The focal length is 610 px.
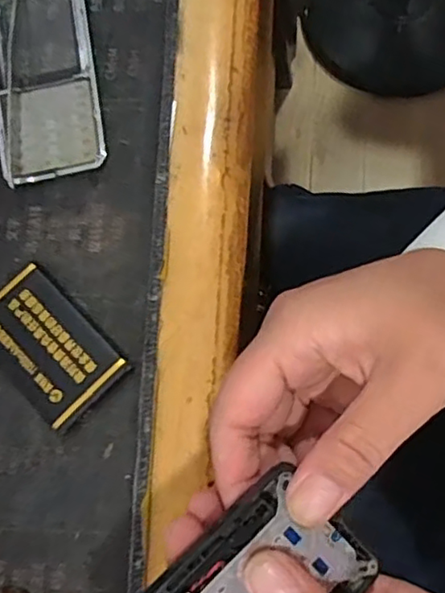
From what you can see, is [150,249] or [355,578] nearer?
[355,578]

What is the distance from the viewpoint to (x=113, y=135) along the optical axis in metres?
0.350

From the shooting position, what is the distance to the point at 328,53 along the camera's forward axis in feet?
3.750

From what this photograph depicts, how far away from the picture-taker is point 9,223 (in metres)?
0.350

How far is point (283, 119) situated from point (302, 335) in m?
1.022

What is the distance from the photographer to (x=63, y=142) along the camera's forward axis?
350mm

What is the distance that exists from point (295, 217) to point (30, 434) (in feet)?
1.156

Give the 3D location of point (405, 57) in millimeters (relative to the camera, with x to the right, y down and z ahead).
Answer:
(344, -445, 1096)

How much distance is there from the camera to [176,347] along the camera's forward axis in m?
0.318

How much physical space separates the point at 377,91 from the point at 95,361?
992 millimetres

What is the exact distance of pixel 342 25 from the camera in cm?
112.5

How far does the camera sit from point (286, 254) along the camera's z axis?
59.2 cm

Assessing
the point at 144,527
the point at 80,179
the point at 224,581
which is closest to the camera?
the point at 224,581

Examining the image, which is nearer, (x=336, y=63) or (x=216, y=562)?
(x=216, y=562)

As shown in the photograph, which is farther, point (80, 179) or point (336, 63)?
point (336, 63)

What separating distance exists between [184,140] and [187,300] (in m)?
0.089

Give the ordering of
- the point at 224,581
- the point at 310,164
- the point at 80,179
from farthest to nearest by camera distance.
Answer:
the point at 310,164
the point at 80,179
the point at 224,581

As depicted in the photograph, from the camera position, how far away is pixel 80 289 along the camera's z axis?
334 millimetres

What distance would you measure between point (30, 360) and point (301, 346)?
16.8cm

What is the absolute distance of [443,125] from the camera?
3.554ft

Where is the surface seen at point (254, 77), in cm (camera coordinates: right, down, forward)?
(2.0, -12.7, 35.5)

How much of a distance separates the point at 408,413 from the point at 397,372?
14 millimetres

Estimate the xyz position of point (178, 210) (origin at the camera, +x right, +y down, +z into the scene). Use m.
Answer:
(-0.022, -0.046, 0.332)
